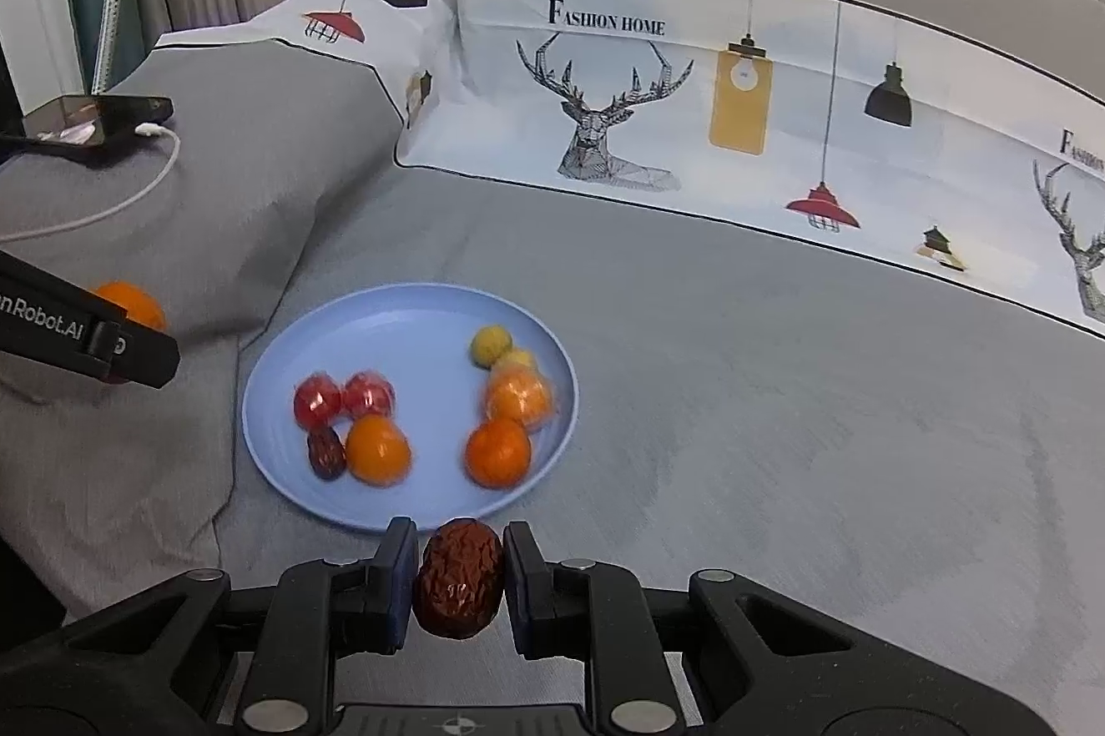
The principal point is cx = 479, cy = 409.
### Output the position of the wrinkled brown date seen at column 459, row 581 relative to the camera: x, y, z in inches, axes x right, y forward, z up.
(0.0, 4.7, -1.5)

